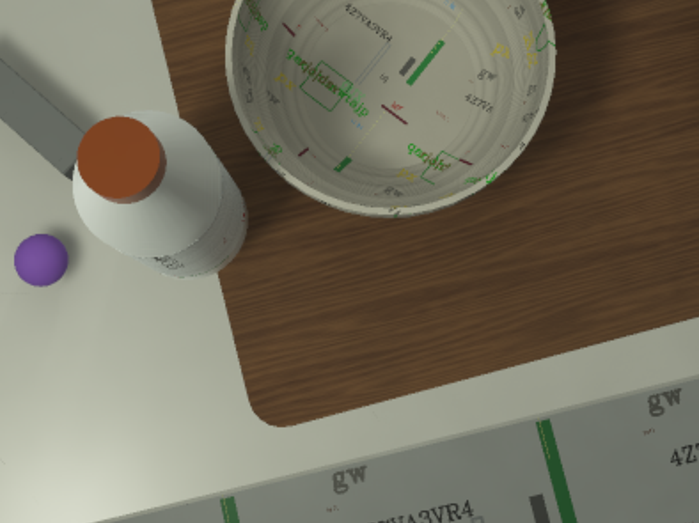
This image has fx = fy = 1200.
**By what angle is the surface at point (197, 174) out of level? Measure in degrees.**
63

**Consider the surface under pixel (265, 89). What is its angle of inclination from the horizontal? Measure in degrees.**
56

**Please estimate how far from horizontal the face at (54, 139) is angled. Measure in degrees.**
0

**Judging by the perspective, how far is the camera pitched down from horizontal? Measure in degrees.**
83

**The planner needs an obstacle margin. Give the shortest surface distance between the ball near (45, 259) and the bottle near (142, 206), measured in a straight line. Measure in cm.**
3.0

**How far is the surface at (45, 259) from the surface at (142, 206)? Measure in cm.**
13.3

